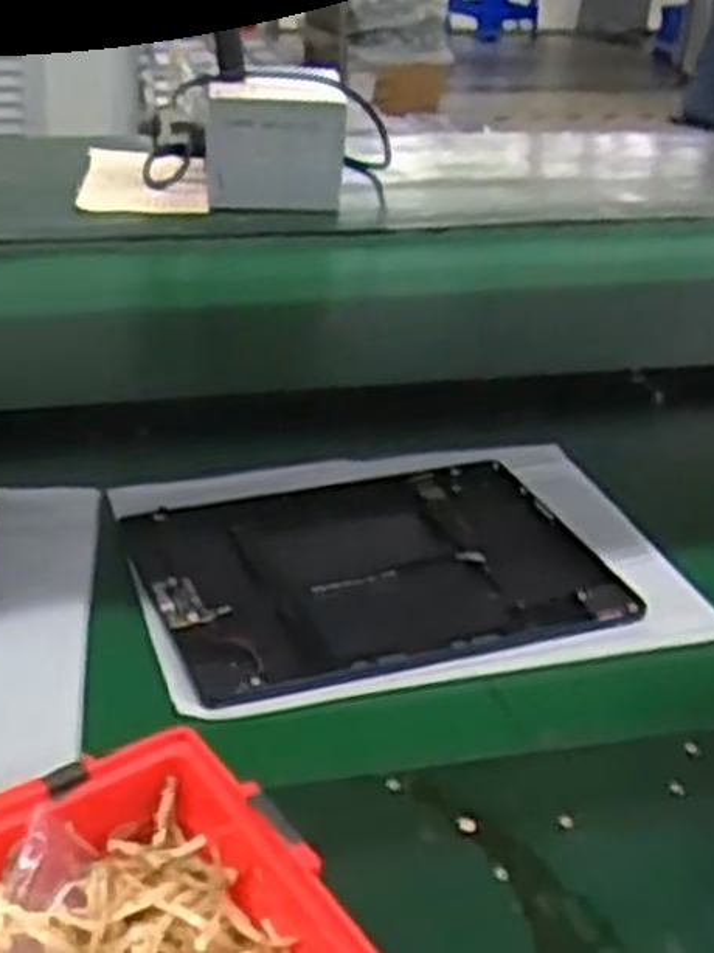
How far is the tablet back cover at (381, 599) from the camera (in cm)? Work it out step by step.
Opposite edges: (158, 615), (574, 533)
Actual span ≈ 22.4 cm
Span in pixels = √((574 - 158)² + (615 - 533)²) = 424 px
Focal length ≈ 1200 px
Depth = focal length × actual span / span in pixels = 1200 × 22.4 / 424 = 63.4 cm
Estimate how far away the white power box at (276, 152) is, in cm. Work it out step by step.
Opposite edges: (205, 144), (344, 144)
Actual span ≈ 13.1 cm
Span in pixels = 344 - 205 = 139 px
Depth = focal length × actual span / span in pixels = 1200 × 13.1 / 139 = 113.1 cm
